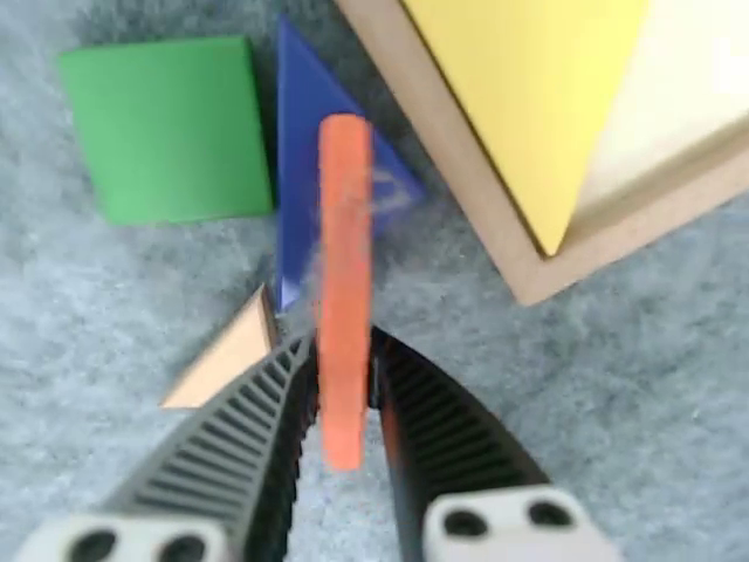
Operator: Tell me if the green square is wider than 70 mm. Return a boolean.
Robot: False
